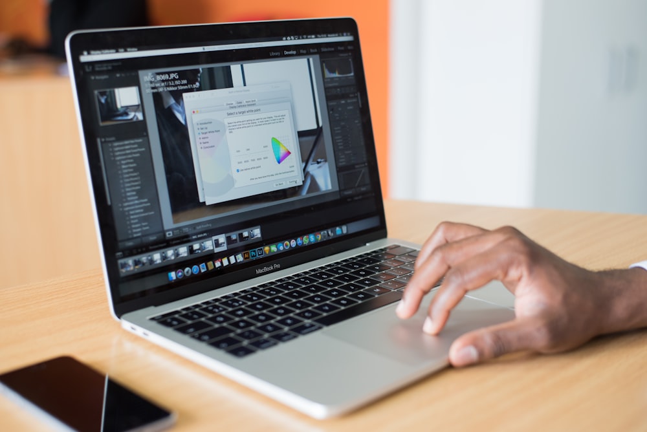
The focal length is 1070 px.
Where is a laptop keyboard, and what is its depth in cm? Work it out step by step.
Position in the image: (296, 302)
Edges: (150, 318), (412, 270)
Size in the image = √((412 - 150)² + (318 - 270)²) = 266 px
Physical size ≈ 19.2 cm
Depth = focal length × physical size / size in the image = 1070 × 19.2 / 266 = 77.2 cm
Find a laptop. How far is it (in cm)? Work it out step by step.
Position in the image: (253, 209)
Edges: (134, 31), (380, 396)
Size in the image = √((380 - 134)² + (396 - 31)²) = 440 px
Physical size ≈ 33.1 cm
Depth = focal length × physical size / size in the image = 1070 × 33.1 / 440 = 80.5 cm
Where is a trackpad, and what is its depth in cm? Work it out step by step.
Position in the image: (412, 334)
Edges: (324, 333), (513, 317)
Size in the image = √((513 - 324)² + (333 - 317)²) = 190 px
Physical size ≈ 12.8 cm
Depth = focal length × physical size / size in the image = 1070 × 12.8 / 190 = 72.1 cm
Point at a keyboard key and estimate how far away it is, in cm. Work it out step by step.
Position in the image: (359, 308)
Edges: (316, 323), (401, 293)
Size in the image = √((401 - 316)² + (323 - 293)²) = 90 px
Physical size ≈ 6.4 cm
Depth = focal length × physical size / size in the image = 1070 × 6.4 / 90 = 76.1 cm
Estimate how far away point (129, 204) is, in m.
0.775
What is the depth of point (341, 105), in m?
0.928
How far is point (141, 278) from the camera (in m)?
0.776
